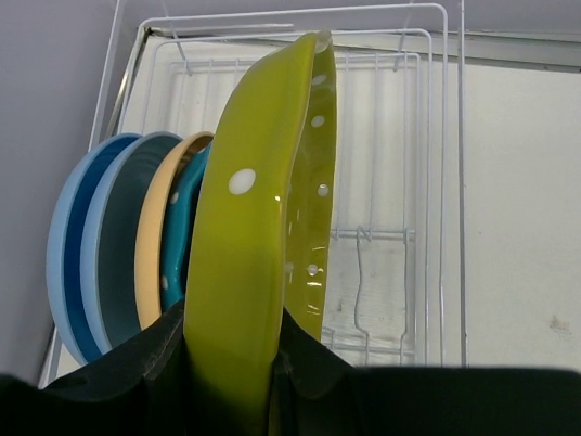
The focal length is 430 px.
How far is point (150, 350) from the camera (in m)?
0.092
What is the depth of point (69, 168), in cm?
49.6
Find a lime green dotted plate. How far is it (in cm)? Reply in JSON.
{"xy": [260, 233], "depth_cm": 9.7}
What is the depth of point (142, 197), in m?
0.290
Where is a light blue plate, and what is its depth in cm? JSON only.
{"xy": [120, 192], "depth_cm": 26.6}
